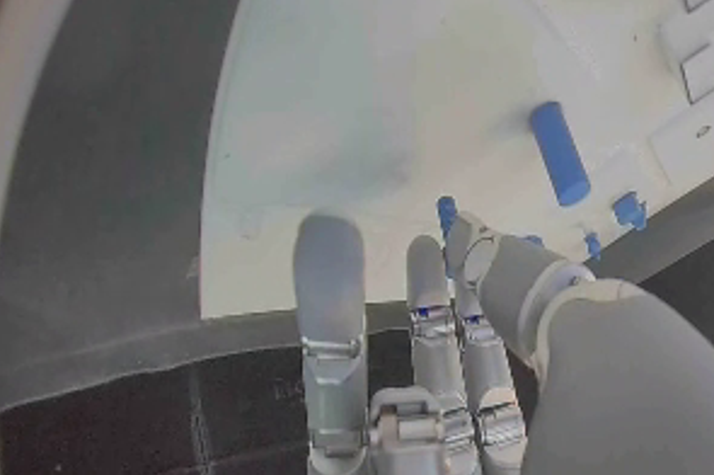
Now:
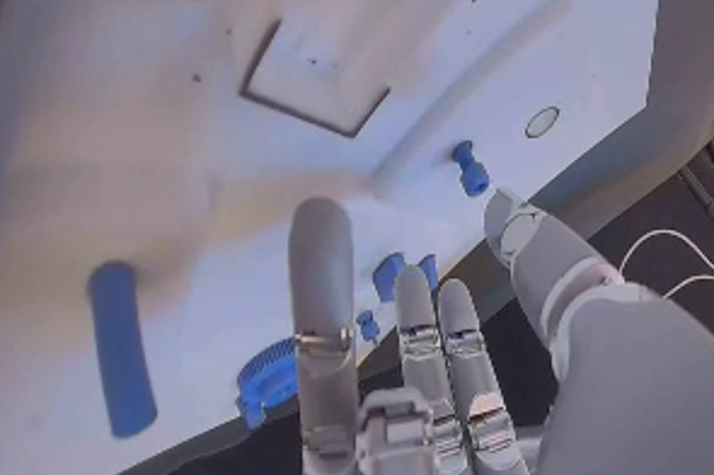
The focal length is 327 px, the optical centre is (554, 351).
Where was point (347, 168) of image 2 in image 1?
[650, 118]
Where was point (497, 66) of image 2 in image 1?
out of view
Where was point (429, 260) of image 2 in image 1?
[644, 205]
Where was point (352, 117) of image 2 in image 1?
[695, 92]
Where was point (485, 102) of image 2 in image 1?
out of view
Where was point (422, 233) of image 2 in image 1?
[650, 182]
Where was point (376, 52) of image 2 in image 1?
out of view
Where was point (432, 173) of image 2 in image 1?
[680, 139]
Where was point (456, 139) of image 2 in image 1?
[701, 122]
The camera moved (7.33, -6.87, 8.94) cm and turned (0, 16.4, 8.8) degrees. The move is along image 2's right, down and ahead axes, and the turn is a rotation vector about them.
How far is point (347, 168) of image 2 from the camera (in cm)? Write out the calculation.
Match in image 1: (650, 118)
Lens distortion: too large to triangulate
Depth by eye ≈ 11.1 cm
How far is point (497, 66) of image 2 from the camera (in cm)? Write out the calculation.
Match in image 1: out of view, so can't triangulate
Depth by eye ≈ 11.6 cm
